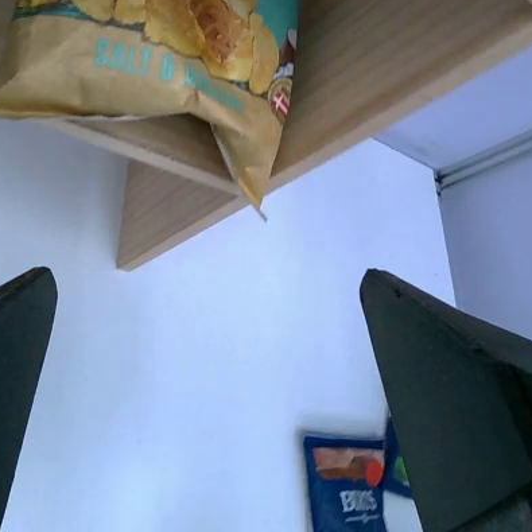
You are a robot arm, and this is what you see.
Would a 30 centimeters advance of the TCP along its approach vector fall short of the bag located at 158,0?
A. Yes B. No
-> B
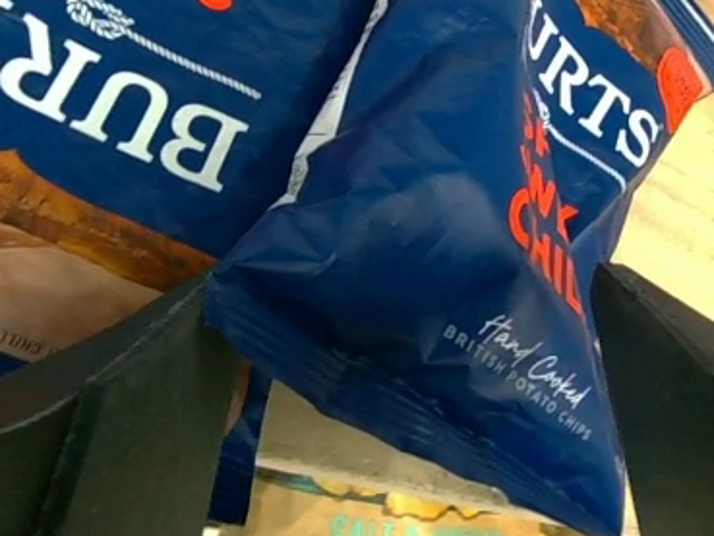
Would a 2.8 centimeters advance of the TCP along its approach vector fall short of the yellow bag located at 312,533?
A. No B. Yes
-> A
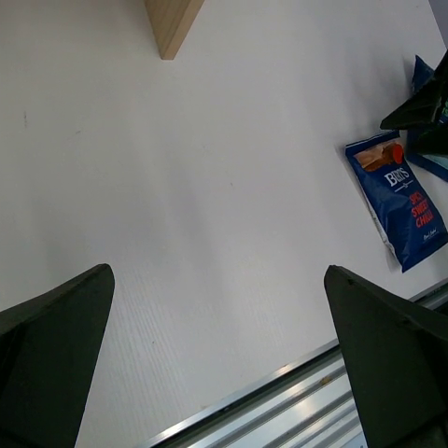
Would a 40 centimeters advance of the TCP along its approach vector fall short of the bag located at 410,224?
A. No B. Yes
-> A
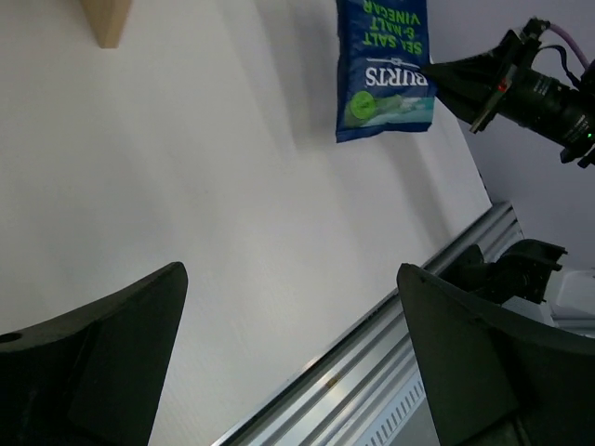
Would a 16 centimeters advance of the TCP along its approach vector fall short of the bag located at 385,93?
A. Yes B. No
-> A
